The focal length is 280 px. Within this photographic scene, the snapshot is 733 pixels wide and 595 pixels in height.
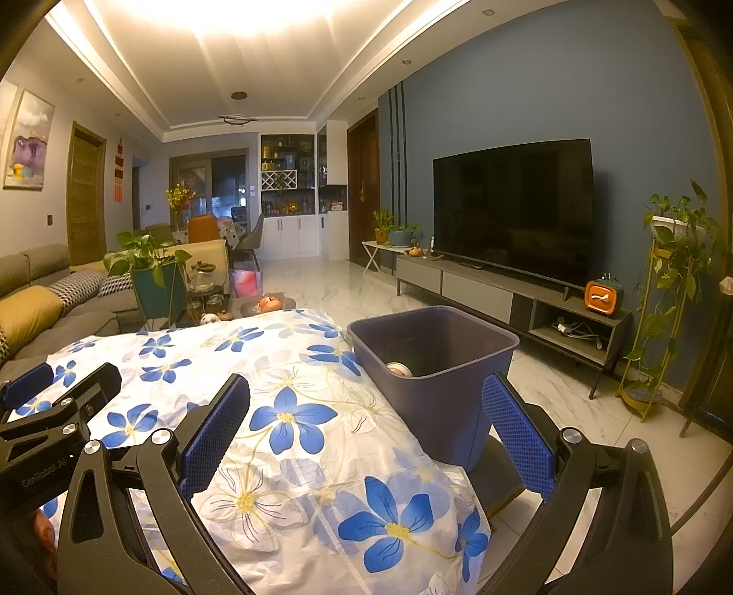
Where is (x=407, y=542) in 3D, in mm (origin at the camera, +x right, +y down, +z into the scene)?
(36, 210, 179)

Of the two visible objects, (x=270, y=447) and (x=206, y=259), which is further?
(x=206, y=259)

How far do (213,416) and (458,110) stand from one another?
8.714 ft

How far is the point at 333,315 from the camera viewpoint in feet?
7.35

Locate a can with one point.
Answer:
(400, 369)

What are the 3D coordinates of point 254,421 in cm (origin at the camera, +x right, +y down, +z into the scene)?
(-12.9, 13.8, 28.9)

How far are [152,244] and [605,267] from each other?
201.7 centimetres

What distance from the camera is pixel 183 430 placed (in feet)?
0.23

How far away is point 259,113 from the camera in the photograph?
11.940ft

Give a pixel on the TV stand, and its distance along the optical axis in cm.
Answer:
(513, 293), 145.9 cm

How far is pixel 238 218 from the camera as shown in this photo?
14.663ft

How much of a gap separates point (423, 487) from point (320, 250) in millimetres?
4955

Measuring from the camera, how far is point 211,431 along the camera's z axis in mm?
75

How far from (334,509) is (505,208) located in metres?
1.94

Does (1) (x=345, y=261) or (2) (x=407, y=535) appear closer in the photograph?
(2) (x=407, y=535)

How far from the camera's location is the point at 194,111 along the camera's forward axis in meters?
2.96

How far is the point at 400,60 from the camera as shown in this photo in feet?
6.81

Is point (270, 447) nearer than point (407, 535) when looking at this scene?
No

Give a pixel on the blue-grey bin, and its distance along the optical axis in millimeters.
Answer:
(435, 362), 594 millimeters

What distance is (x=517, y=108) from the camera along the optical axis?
1445mm
